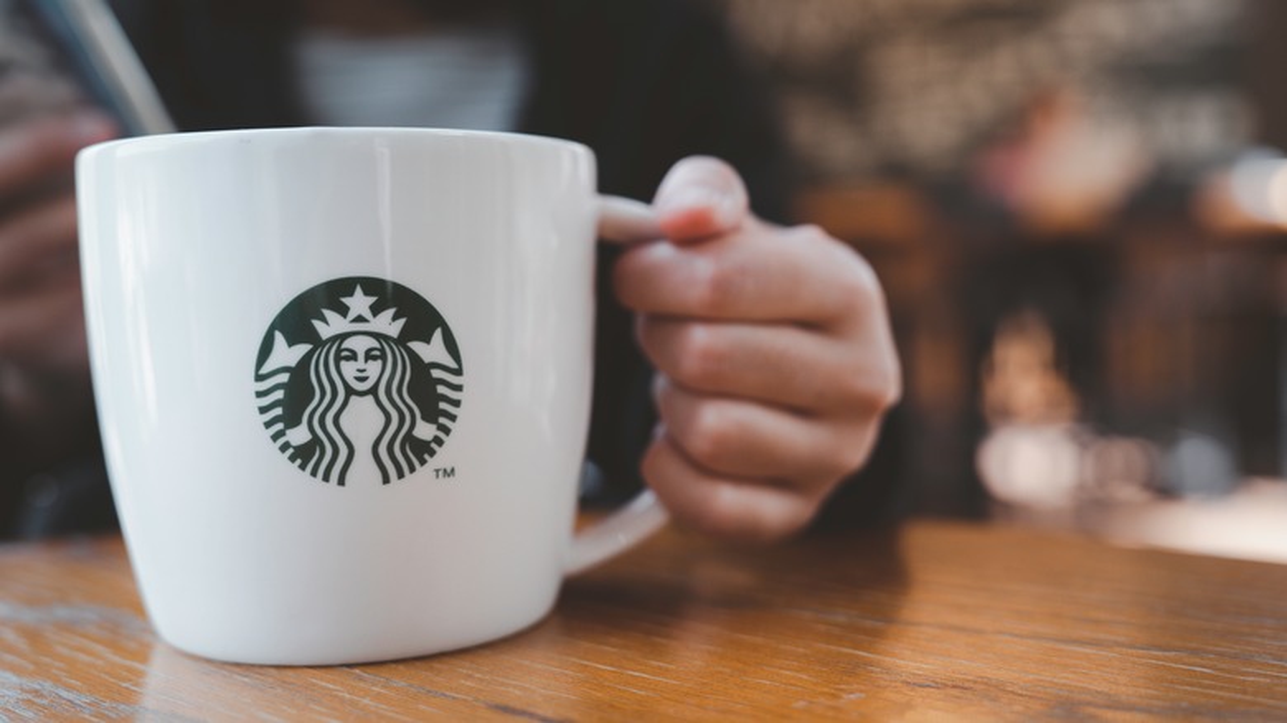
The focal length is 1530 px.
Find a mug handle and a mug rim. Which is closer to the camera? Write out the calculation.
Mug handle: at (644, 504), depth ≈ 33.6 cm
Mug rim: at (334, 131), depth ≈ 25.4 cm
Compare the depths: 25.4 < 33.6
Answer: mug rim
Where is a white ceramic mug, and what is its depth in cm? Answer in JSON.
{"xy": [345, 382], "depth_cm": 25.7}
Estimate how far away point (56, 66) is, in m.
0.403
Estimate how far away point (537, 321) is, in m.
0.279
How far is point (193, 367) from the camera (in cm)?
25.9
